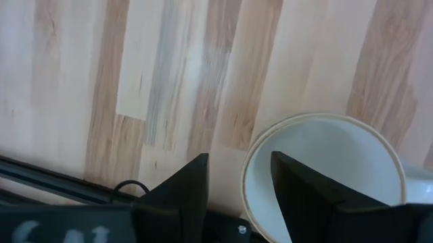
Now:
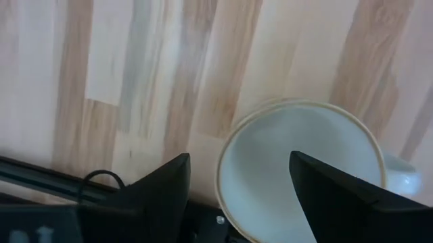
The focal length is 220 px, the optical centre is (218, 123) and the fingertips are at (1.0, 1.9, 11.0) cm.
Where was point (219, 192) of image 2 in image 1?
[245, 199]
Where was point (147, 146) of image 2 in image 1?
[171, 158]
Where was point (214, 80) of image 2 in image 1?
[234, 96]
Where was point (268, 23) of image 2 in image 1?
[284, 43]
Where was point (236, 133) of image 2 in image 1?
[259, 144]
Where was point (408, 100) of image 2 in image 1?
[427, 111]
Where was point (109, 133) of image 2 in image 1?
[136, 146]
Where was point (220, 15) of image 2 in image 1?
[239, 37]
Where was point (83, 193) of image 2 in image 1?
[113, 203]
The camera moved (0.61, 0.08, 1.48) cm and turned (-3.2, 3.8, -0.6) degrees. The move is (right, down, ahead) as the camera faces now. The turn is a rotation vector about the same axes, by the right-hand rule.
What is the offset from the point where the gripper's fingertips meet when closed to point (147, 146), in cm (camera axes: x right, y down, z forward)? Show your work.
Match in image 1: (171, 158)
Lens distortion: small
With the camera's turn undone = (171, 158) rotated by (3.2, -3.8, 0.6) degrees = (156, 145)
Parallax in x = 156 - 147 = 9 px, too small to triangulate
Depth by eye ≈ 26.0 cm
Right of the camera = (x - centre x) * depth / focal length = (147 - 218) * 26.0 / 220 = -8.4 cm
Down from the camera = (y - centre y) * depth / focal length = (146 - 123) * 26.0 / 220 = 2.7 cm
Offset = (right, down, depth) - fingertips = (-8.4, 2.7, 26.0) - (1.0, 1.9, 11.0) = (-9.4, 0.8, 15.0) cm
If I closed now, would that point be between the fingertips? no
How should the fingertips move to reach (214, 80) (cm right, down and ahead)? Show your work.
Match in image 1: (234, 96)
Lens distortion: small
With the camera's turn undone = (234, 96) rotated by (3.2, -3.8, 0.6) degrees = (220, 84)
Parallax in x = 220 - 214 = 6 px, too small to triangulate
Depth by eye ≈ 23.6 cm
Right of the camera = (x - centre x) * depth / focal length = (214 - 218) * 23.6 / 220 = -0.4 cm
Down from the camera = (y - centre y) * depth / focal length = (80 - 123) * 23.6 / 220 = -4.6 cm
Offset = (right, down, depth) - fingertips = (-0.4, -4.6, 23.6) - (1.0, 1.9, 11.0) = (-1.4, -6.5, 12.6) cm
If I closed now, would that point be between the fingertips? no
